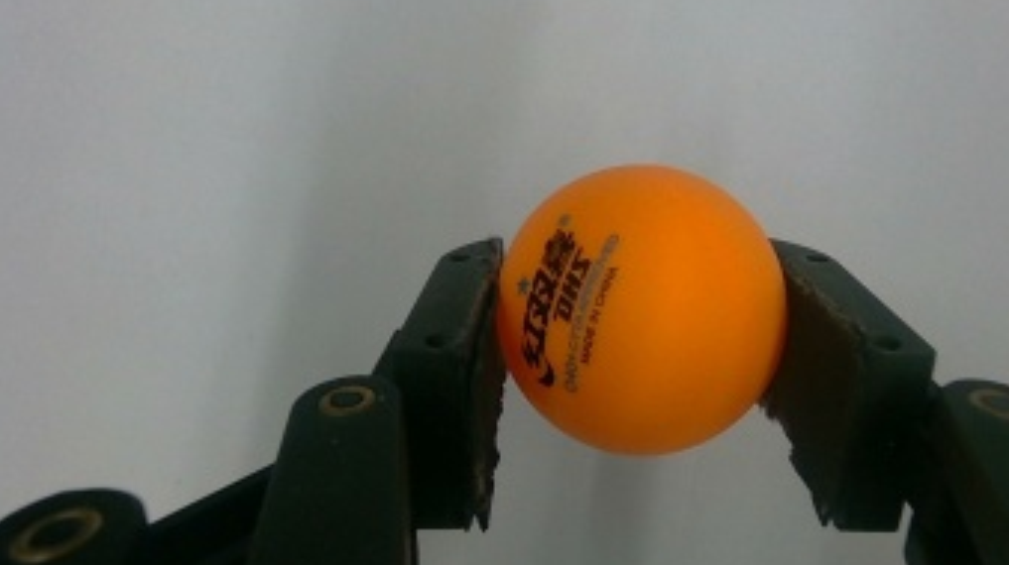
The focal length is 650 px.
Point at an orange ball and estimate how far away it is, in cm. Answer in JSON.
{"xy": [641, 281], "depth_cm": 7.1}
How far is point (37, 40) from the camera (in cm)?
20.8
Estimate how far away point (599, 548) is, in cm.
16.2
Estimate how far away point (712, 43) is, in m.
0.170
